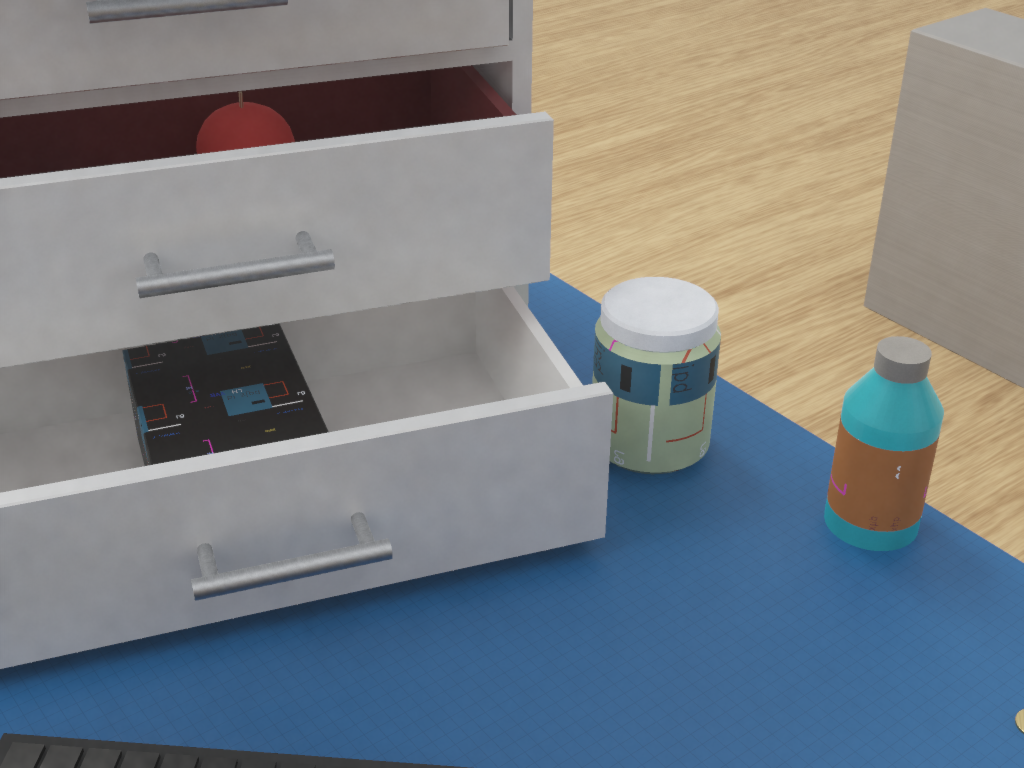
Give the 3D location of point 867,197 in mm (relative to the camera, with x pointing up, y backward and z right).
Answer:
(442, -3200, 843)

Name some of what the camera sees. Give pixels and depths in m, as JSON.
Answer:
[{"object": "bottle", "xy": [885, 449], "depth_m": 0.767}]

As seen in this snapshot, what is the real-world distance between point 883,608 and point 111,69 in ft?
1.717

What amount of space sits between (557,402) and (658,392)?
0.388 feet

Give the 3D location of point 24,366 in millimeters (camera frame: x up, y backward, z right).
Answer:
(11, -854, -309)

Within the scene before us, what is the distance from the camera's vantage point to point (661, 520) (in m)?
0.829

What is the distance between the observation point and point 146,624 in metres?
0.715

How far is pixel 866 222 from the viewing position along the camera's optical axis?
121.57 inches

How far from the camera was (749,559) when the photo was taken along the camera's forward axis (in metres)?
0.799

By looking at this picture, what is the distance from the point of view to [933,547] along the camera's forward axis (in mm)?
809

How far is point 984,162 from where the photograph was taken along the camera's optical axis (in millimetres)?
2411

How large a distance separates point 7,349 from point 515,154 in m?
0.294

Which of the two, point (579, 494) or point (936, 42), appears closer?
point (579, 494)

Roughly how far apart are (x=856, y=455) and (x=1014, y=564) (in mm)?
118

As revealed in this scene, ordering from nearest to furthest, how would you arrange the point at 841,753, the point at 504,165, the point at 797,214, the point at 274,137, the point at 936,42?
the point at 841,753 → the point at 504,165 → the point at 274,137 → the point at 936,42 → the point at 797,214

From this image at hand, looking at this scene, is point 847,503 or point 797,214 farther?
point 797,214

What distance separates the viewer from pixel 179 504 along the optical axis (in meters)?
0.682

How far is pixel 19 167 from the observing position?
0.890m
